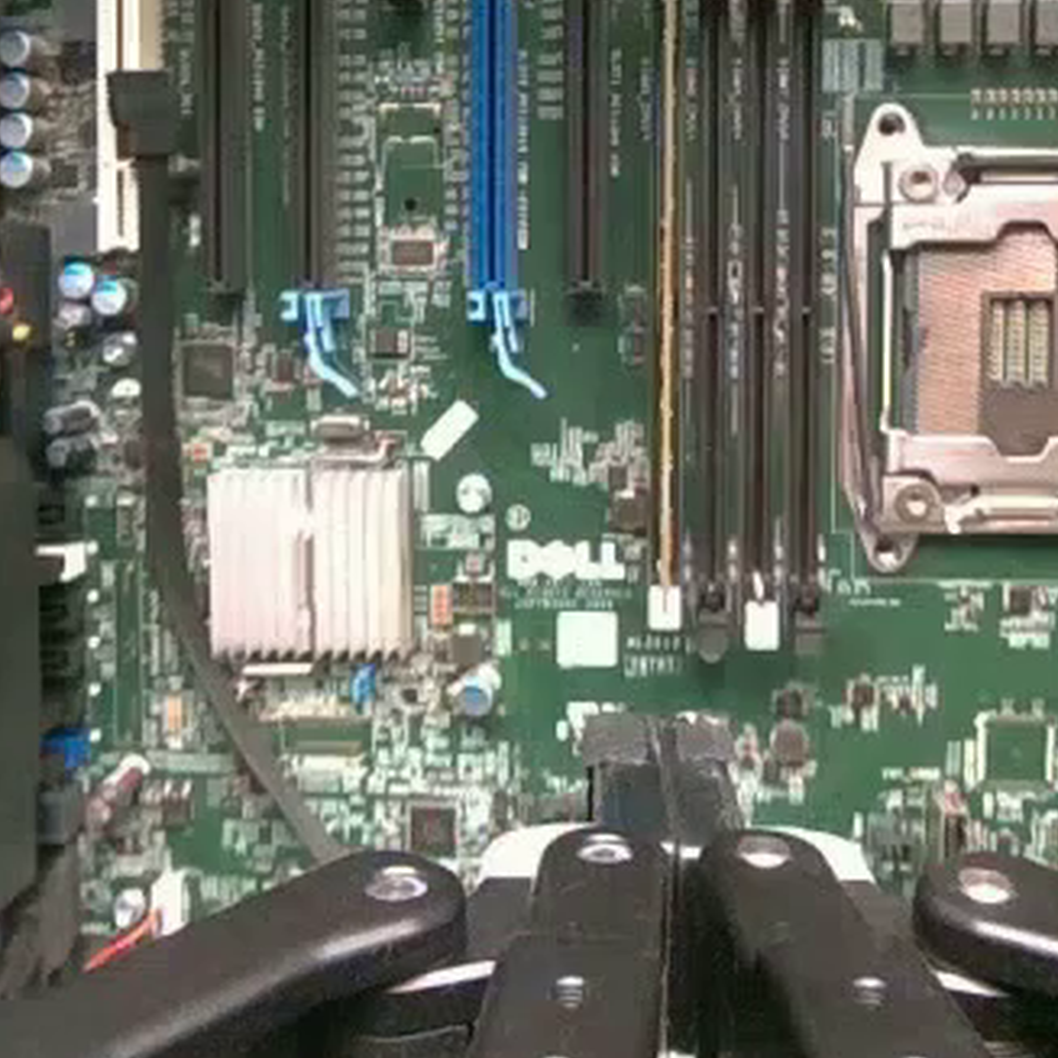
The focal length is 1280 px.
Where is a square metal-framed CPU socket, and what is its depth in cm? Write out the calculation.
Position in the image: (1024, 292)
Opposite edges: (1018, 533), (1022, 148)
Size in pixels = sqrt((1022 - 1018)**2 + (533 - 148)**2) = 385 px
Physical size ~ 8.4 cm
Distance = focal length * physical size / size in pixels = 1280 * 8.4 / 385 = 27.9 cm
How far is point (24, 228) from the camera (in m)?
0.28
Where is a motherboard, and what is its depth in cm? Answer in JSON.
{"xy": [736, 296], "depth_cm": 28.4}
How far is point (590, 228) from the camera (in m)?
0.28
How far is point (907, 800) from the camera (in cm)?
28.8
